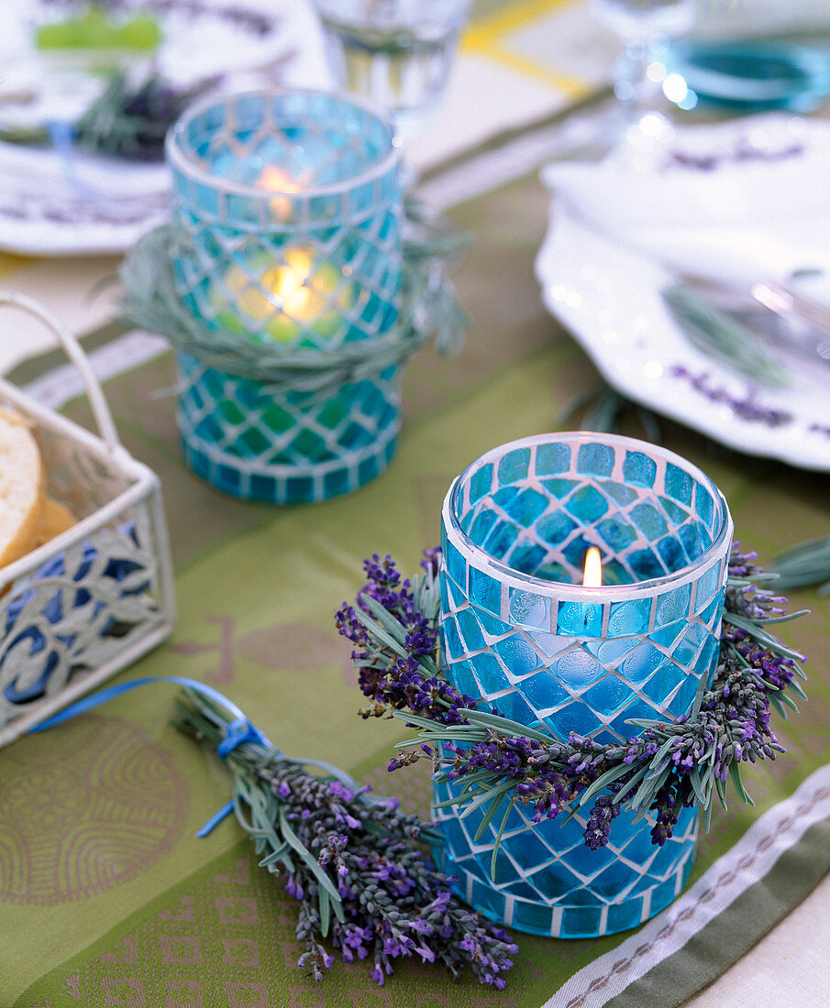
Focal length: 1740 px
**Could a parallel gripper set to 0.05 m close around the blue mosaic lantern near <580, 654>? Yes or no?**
No

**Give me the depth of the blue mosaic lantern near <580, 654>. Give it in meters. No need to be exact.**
0.45 m

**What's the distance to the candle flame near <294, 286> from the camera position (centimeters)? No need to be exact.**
61 cm

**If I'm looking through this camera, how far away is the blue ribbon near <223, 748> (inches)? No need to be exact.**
21 in

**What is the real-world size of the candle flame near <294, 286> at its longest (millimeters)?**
25 mm

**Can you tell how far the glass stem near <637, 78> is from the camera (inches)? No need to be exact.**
34 in

